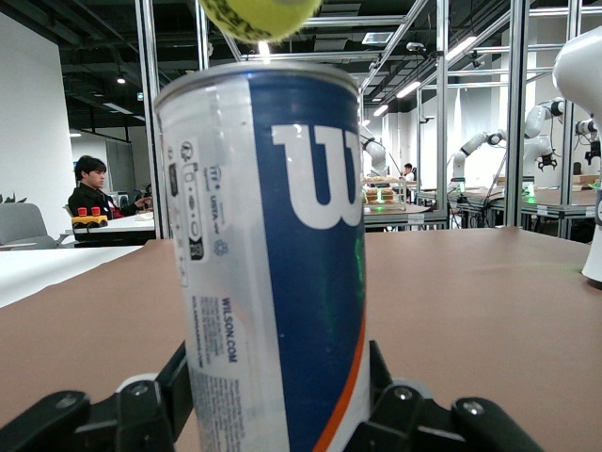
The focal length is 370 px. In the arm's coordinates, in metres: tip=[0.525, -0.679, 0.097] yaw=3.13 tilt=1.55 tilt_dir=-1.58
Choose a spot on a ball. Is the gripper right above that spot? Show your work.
Ball: pixel (261, 14)
Spot straight below the gripper: below the picture
Error right in the picture: about 0.000 m
Error up in the picture: about 0.011 m
Picture right, in the arm's axes = (cos(yaw), sin(yaw)) = (cos(3.13), sin(3.13)) = (-1.000, 0.012)
Picture up, in the arm's axes = (-sin(yaw), cos(yaw)) = (-0.012, -1.000)
Move = error right * picture right + error up * picture up = 0.000 * (-1.000, 0.012) + 0.011 * (-0.012, -1.000) = (0.000, -0.011) m
Target = tip + move = (0.525, -0.679) + (0.000, -0.011) = (0.525, -0.690) m
Length of the move = sqrt(0.000^2 + (-0.011)^2) = 0.011 m
Lined up (within 0.02 m)? 0.011 < 0.02, so yes
